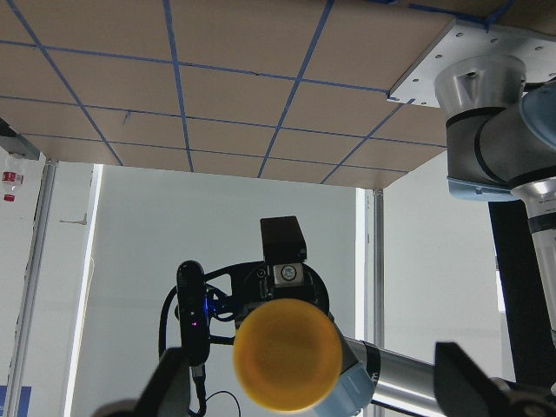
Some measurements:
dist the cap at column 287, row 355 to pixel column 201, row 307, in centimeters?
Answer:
20.9 cm.
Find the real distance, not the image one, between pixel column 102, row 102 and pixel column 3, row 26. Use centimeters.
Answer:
27.7 cm.
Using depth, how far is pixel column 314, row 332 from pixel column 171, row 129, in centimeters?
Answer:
100.2 cm.
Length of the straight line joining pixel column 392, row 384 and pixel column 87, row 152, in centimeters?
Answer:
114.6 cm.
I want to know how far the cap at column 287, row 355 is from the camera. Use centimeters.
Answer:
16.1 cm.
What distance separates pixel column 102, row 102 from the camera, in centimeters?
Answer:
93.8 cm.
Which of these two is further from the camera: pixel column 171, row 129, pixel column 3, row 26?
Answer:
Pixel column 171, row 129.
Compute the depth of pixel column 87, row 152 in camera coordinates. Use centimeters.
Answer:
129.6 cm.
